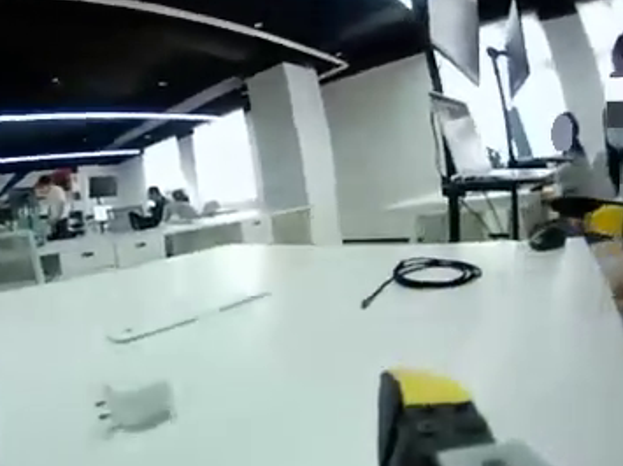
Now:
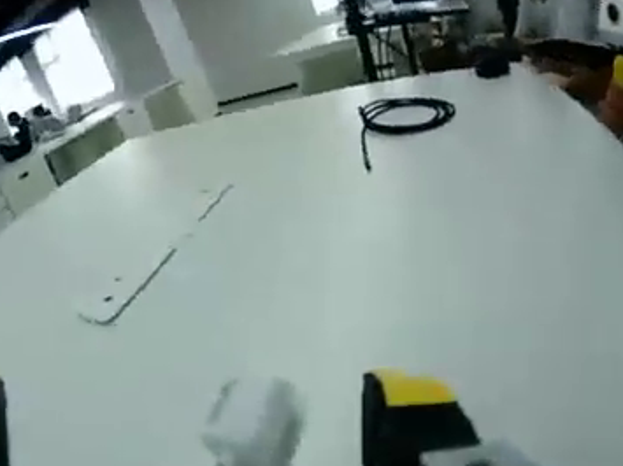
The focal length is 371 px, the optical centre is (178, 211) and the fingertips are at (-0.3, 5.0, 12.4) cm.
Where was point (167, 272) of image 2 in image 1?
[178, 328]
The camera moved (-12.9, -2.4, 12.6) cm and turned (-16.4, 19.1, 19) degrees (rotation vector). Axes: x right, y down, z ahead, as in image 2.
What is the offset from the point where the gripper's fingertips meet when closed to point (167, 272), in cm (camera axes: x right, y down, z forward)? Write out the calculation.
In image 1: (178, 328)
Lens distortion: small
Corrected for the turn = (178, 328) rotated by (16.4, -19.1, -19) degrees = (76, 236)
Parallax in x = 76 - 167 = -91 px
Pixels from centre = 76 - 178 = -102 px
Depth = (focal length · move right - pixels from centre · move ahead) / parallax = (371 · (-12.9) - (-102) · 12.6) / (-91) = (-4785.9 - (-1285.2)) / (-91) = -3500.7 / (-91) = 38.5 cm
Right of the camera = (x - centre x) · depth / focal length = (167 - 178) · 38.5 / 371 = -1.1 cm
Down from the camera = (y - centre y) · depth / focal length = (272 - 211) · 38.5 / 371 = 6.3 cm
Offset = (right, down, depth) - fingertips = (-1.1, 6.3, 38.5) - (-0.3, 5.0, 12.4) = (-0.8, 1.3, 26.1) cm
Is that point where the fingertips would close? no
